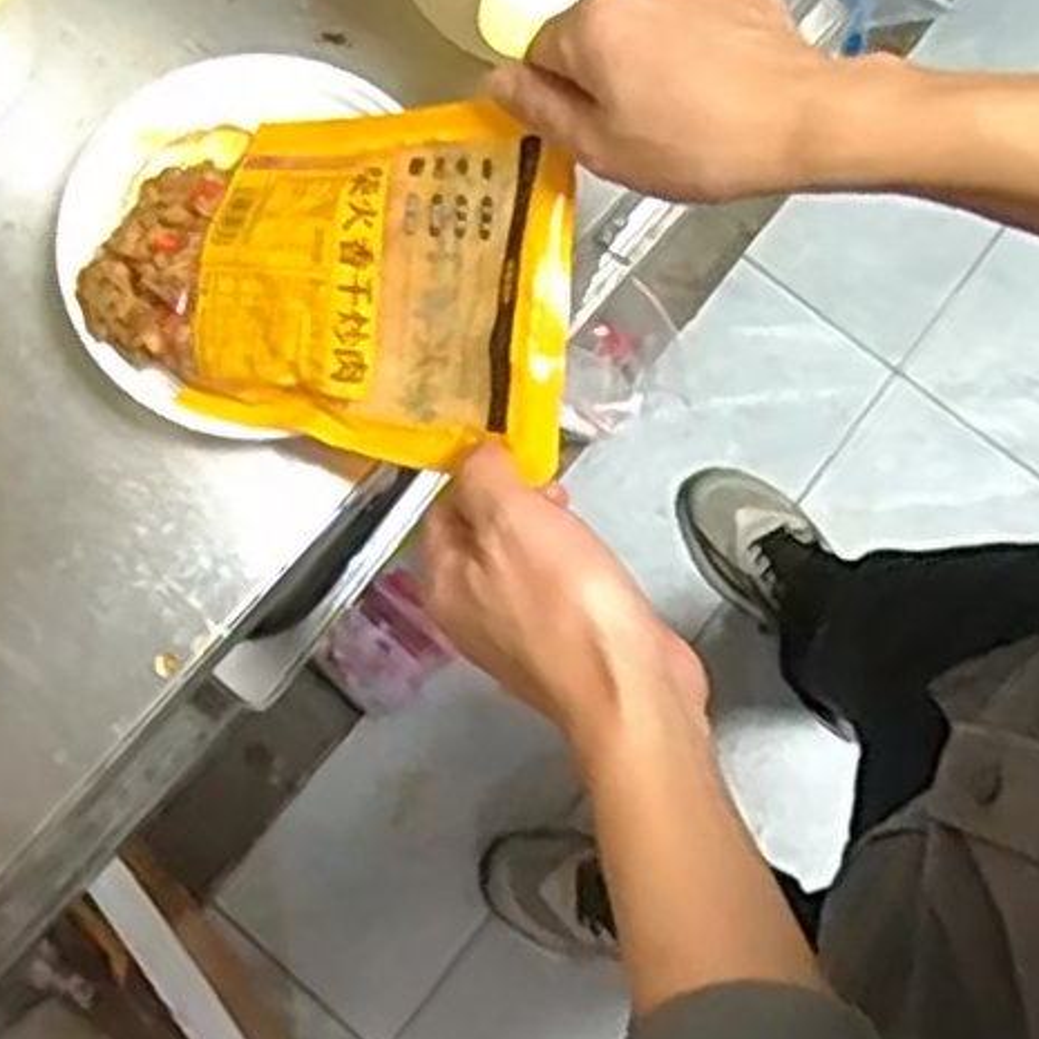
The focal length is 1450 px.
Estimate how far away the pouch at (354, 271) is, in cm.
56.7
